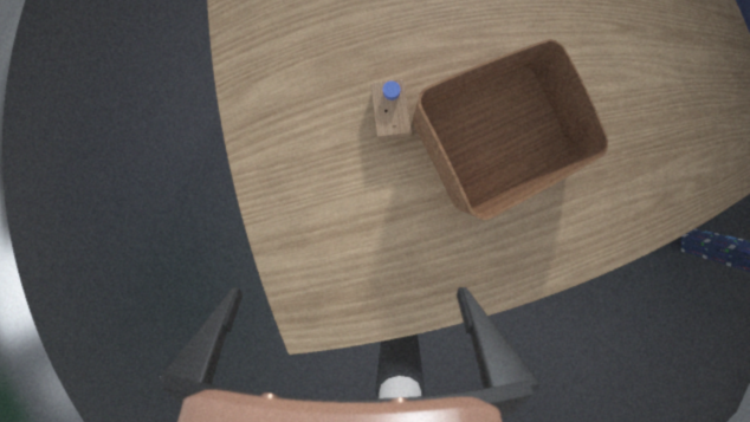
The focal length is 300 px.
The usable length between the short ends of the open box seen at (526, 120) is 23.0 centimetres.
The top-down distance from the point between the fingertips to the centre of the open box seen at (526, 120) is 22.5 centimetres.
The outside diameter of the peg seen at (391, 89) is 2.5 centimetres.
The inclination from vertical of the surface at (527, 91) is 90 deg.
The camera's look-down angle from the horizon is 83 deg.
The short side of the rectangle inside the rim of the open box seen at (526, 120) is 17.1 centimetres.
